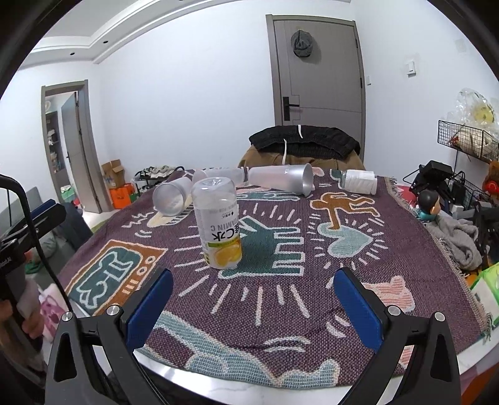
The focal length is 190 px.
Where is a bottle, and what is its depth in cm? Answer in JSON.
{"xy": [214, 194], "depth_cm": 24.1}
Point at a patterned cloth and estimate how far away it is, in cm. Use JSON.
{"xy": [269, 321], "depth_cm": 20.2}
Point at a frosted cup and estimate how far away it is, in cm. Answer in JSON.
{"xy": [170, 196], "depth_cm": 43.5}
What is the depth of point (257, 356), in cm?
16.2
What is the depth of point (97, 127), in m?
1.856
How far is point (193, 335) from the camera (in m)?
0.185
